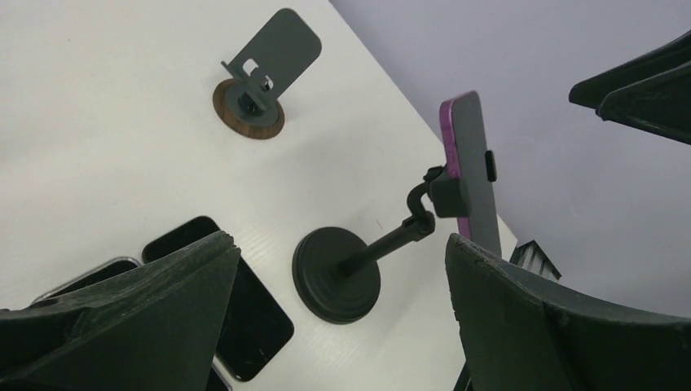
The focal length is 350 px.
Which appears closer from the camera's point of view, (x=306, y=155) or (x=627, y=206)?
(x=306, y=155)

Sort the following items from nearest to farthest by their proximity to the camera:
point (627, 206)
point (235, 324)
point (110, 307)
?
point (110, 307) → point (235, 324) → point (627, 206)

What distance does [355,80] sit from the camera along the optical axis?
63.6 cm

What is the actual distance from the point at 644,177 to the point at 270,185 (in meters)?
0.611

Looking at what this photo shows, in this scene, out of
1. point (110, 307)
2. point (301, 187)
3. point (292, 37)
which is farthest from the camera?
point (301, 187)

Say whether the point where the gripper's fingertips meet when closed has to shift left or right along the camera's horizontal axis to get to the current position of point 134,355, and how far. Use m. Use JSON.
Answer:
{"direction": "left", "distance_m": 0.045}

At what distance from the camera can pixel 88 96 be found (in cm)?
34.0

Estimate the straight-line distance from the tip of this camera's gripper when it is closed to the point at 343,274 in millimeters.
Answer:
257

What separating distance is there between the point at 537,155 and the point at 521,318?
66.7 cm

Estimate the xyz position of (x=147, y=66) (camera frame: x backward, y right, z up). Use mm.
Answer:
(-395, -229, 150)

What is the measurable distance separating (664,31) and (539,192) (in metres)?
0.302

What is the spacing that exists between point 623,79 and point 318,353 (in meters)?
0.344

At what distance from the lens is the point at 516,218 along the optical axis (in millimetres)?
729

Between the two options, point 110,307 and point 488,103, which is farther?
point 488,103

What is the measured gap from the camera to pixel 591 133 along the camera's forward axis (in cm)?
60.2

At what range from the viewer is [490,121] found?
0.683 metres

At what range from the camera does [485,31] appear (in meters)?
0.628

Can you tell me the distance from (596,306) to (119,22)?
0.508 m

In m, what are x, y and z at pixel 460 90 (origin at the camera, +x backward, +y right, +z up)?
(-0.690, 0.216, 0.214)

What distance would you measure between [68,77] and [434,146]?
560mm

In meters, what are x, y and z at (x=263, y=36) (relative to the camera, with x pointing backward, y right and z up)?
(-0.386, -0.095, 0.179)

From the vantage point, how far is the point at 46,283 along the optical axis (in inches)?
10.09

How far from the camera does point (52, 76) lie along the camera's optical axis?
0.329m

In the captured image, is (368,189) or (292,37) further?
(368,189)

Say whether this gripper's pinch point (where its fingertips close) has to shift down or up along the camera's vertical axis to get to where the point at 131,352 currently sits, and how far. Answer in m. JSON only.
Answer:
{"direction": "down", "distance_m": 0.018}

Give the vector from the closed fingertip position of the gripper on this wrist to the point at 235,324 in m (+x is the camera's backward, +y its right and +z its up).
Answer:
(-0.163, -0.097, -0.095)

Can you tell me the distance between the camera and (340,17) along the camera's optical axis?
0.716 metres
